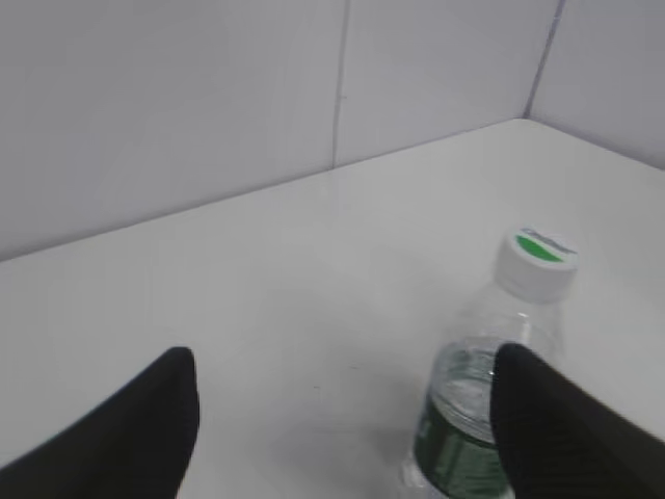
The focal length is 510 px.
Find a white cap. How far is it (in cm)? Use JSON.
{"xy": [536, 264], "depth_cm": 21.2}
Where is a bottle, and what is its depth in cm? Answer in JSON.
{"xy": [451, 462], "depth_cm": 26.0}
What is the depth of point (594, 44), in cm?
76.8
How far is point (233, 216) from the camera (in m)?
0.512
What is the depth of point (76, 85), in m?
0.406
